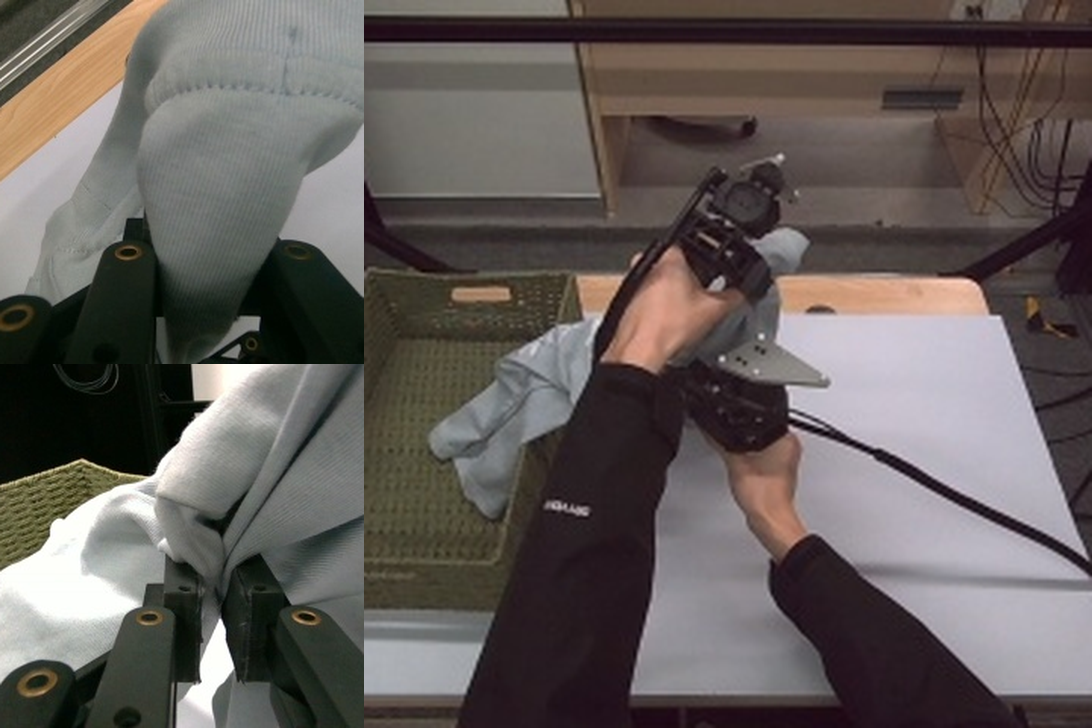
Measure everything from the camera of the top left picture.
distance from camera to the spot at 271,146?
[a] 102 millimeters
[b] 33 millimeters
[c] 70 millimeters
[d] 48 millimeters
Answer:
c
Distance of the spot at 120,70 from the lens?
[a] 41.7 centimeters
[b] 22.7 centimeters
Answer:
a
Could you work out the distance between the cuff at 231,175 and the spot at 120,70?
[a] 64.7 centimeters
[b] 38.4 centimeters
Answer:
b
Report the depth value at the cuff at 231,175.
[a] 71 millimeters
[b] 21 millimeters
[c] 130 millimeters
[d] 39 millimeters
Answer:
a
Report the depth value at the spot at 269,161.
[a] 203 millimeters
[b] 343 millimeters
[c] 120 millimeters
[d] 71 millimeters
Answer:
d
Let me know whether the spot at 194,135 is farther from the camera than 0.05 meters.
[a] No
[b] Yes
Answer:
b
